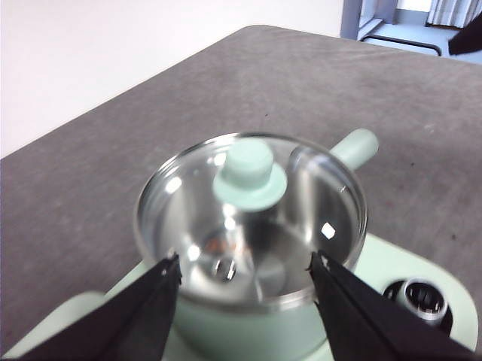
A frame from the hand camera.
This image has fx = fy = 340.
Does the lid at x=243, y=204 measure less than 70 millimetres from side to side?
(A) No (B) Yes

A

